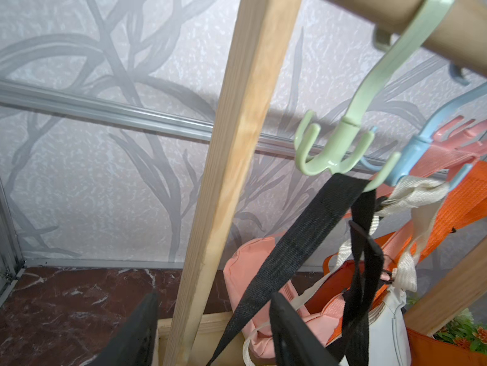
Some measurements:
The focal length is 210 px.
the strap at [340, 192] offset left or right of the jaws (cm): right: 10
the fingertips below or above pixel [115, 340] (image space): above
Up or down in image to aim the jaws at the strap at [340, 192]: up
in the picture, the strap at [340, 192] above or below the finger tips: above
